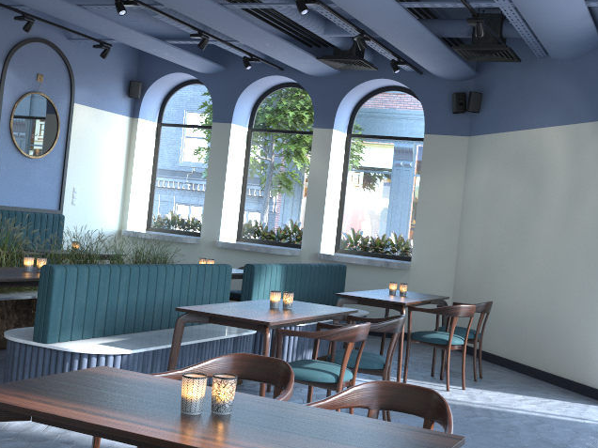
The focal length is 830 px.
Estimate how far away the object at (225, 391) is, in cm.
265.8
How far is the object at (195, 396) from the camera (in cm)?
261.6
